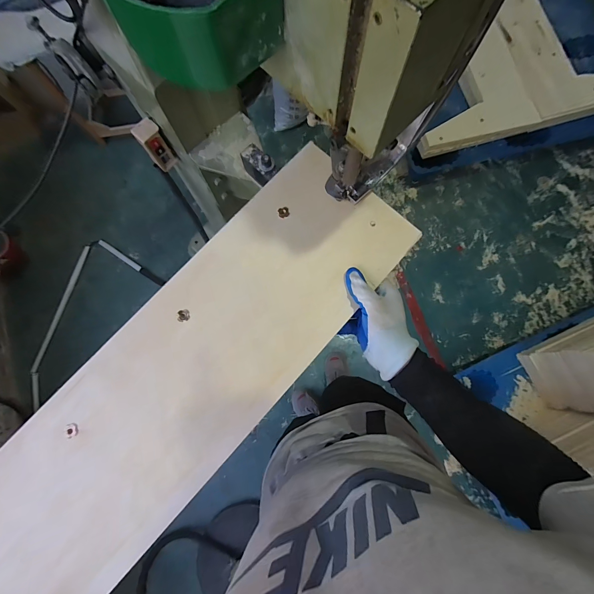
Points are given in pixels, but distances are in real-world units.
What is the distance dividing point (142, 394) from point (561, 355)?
129.6 centimetres

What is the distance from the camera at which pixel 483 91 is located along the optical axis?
149.9cm

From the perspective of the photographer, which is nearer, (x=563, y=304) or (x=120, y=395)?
(x=120, y=395)

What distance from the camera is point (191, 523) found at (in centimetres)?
124.9

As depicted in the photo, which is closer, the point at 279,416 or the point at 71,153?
the point at 279,416

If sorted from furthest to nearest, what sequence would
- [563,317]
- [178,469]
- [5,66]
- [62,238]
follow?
[62,238] > [563,317] > [5,66] > [178,469]

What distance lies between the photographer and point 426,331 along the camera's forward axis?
143.2 cm

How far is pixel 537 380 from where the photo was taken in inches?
47.36

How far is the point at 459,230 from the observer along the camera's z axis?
1.526 metres

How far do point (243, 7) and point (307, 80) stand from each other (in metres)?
0.077

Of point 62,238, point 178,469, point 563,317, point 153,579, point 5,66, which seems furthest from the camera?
point 62,238

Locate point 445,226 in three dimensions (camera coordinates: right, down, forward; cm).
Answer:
(75.1, -35.8, 154.4)

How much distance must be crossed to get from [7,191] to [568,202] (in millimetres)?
2841

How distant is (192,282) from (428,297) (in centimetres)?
127.8

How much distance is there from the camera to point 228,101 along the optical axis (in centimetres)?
65.9

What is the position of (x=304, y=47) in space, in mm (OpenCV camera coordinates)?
(6, -195, 238)

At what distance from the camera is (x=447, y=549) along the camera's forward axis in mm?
205

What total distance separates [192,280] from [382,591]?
366 mm

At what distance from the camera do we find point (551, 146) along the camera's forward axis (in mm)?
1483

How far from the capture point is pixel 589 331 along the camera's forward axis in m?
1.076

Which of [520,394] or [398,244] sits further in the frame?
[520,394]

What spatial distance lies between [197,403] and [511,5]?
90.93 inches

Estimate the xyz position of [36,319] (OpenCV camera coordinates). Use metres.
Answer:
(-1.320, 0.117, 1.545)
